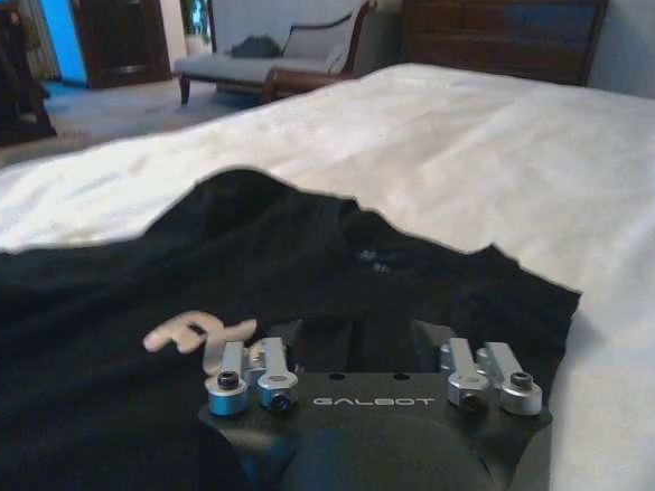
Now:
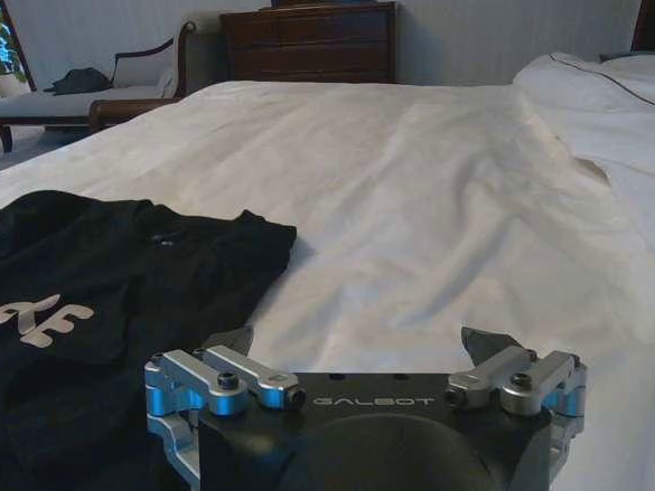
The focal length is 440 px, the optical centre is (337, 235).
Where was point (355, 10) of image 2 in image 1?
[555, 2]
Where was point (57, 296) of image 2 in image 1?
[254, 324]
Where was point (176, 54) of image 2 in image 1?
[351, 30]
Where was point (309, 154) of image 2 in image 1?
[546, 172]
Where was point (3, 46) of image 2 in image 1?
[198, 9]
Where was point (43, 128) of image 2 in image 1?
[215, 86]
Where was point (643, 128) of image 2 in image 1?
out of view
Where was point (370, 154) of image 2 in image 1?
[639, 189]
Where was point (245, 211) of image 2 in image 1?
[491, 247]
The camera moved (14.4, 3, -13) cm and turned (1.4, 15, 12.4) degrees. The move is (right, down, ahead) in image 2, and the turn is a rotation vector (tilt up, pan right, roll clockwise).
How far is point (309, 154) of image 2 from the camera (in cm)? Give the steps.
Match in image 1: (546, 172)
Lens distortion: small
Corrected for the turn = (546, 172) rotated by (-1.4, -15, -12.4) degrees = (403, 159)
Disparity in x = 403 - 309 = 94 px
Pixels from centre = 403 - 337 = 66 px
Depth = (focal length * move right - pixels from centre * move ahead) / disparity = (440 * 14.4 - 66 * (-13)) / 94 = (6336 - (-858)) / 94 = 7194 / 94 = 76.5 cm
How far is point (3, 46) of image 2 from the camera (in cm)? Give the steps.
Match in image 1: (198, 9)
Lens distortion: small
Corrected for the turn = (198, 9) rotated by (-1.4, -15, -12.4) degrees = (6, 44)
Disparity in x = 6 - 3 = 3 px, too small to triangulate
Estimated depth ~ 464.5 cm
